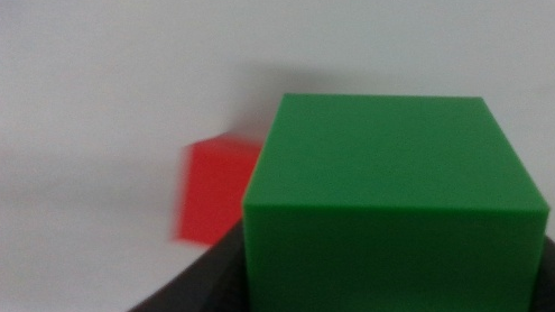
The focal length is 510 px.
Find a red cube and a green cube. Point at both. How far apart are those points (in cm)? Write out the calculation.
Red cube: at (214, 192), depth: about 24.7 cm
Green cube: at (394, 207), depth: about 9.1 cm
Offset in the image plane: about 7.8 cm
Depth offset = 24.7 - 9.1 = 15.6 cm
Straight-line distance = sqrt(offset in the image plane^2 + depth offset^2) = sqrt(7.8^2 + 15.6^2) = 17.4 cm
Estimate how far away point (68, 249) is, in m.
0.315
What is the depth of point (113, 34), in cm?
30.0
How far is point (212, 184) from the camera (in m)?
0.247
